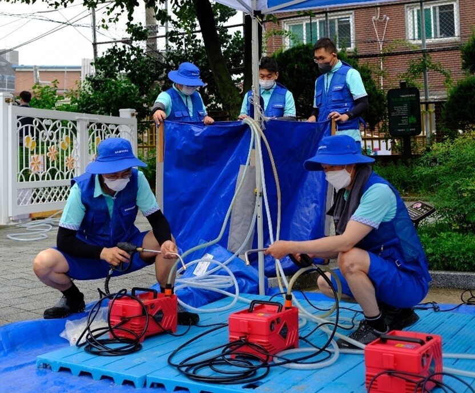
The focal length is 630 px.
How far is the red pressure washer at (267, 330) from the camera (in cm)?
306.1
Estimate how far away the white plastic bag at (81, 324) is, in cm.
367.6
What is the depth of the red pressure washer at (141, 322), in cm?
341.6
